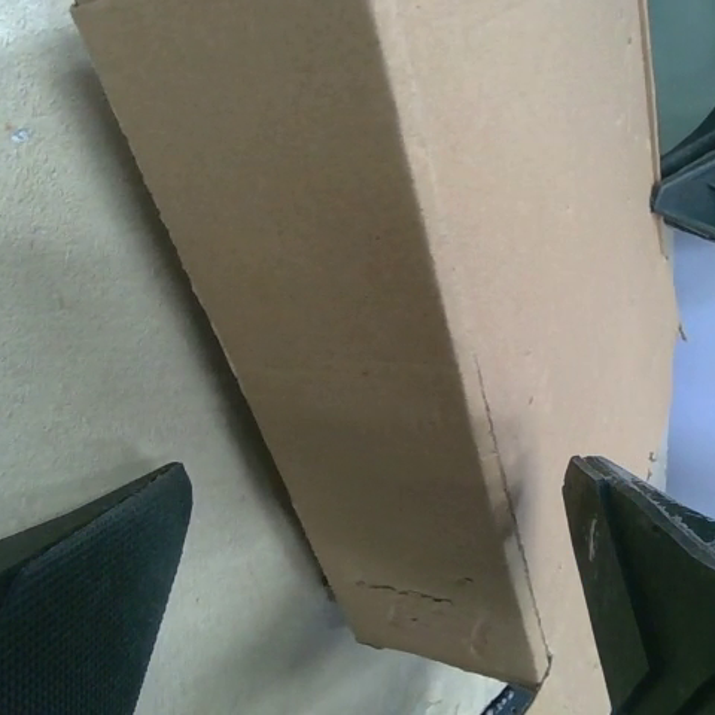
Is the box located at (395, 155) less than 0.1 meters from the gripper's fingertips?
1: No
2: Yes
Answer:
2
